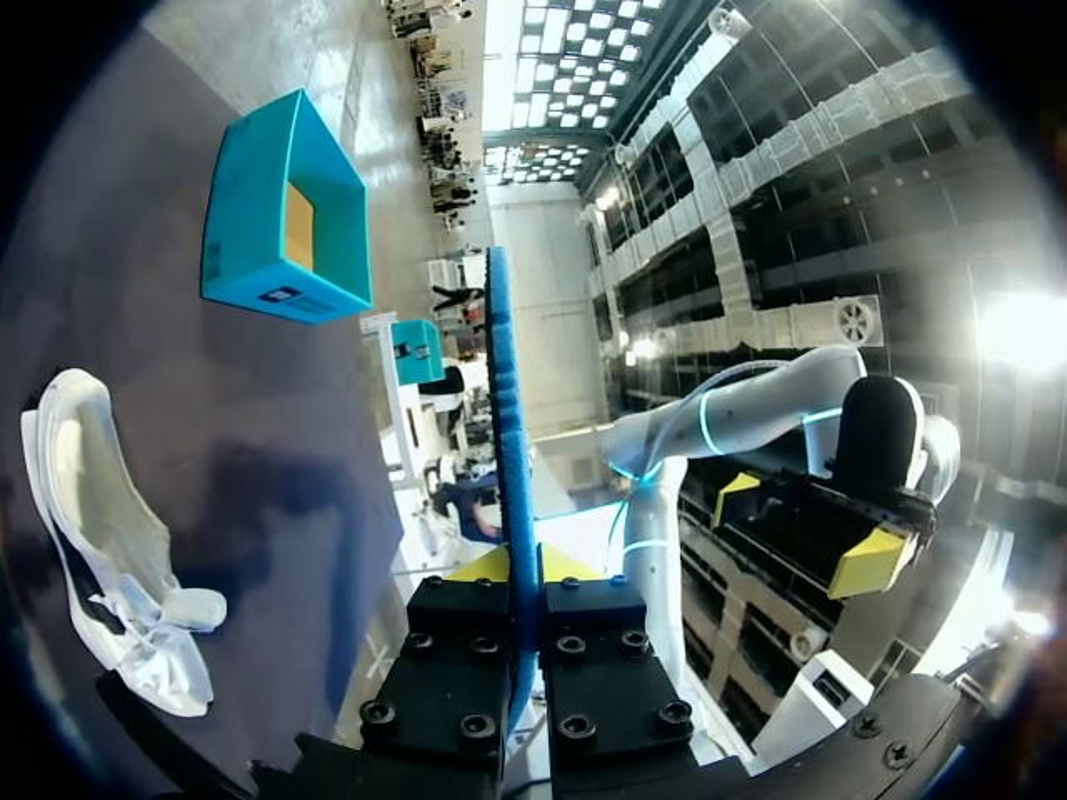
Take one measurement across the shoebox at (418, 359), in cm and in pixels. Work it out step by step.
Actual size ≈ 27.8 cm
Opposite edges: (413, 321), (422, 382)
Size in pixels = sqrt((422 - 413)^2 + (382 - 321)^2) = 62 px
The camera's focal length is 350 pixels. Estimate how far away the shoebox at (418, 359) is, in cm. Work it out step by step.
Distance from the camera = focal length * actual size / size in pixels = 350 * 27.8 / 62 = 156.9 cm
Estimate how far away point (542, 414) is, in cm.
864.0
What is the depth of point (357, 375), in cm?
86.9
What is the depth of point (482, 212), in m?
8.12
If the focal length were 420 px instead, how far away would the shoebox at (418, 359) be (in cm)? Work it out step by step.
Distance from the camera = focal length * actual size / size in pixels = 420 * 27.8 / 62 = 188.3 cm
